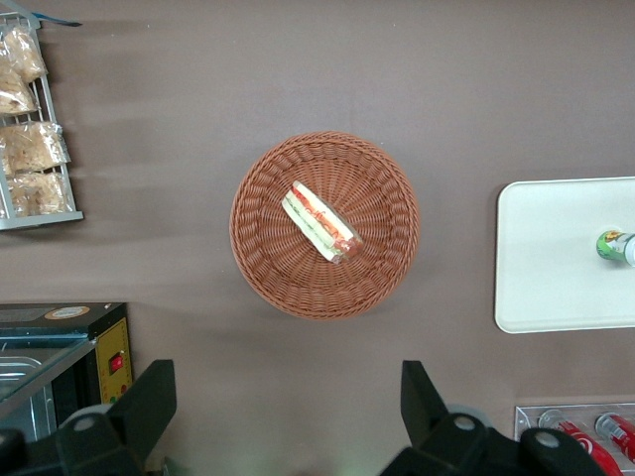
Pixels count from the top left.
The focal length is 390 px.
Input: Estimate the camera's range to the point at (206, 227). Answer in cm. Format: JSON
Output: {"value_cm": 62.9}
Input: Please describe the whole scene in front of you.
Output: I'm looking down at a grey-brown surface with a round woven basket in the middle holding a wrapped sandwich. A white tray with a small green and white container is on the right, and a rack of bagged bread is at the upper left. Along the bottom are a black and yellow appliance with a red switch, my two dark gripper fingers, and some red cans in a clear holder.
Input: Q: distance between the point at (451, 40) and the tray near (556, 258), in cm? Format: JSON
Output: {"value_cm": 39.8}
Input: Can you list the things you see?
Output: I see a wicker basket, a wrapped sandwich, a white tray, a small green and white container, a rack of bagged bread, a black and yellow appliance, red cans in a clear holder, and my gripper fingers.
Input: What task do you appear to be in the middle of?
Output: I seem to be sorting or setting out food and drink items on a table, with my gripper open and empty.
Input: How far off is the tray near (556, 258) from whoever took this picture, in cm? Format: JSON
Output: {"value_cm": 65.0}
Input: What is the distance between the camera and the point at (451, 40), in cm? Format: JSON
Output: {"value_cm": 59.3}
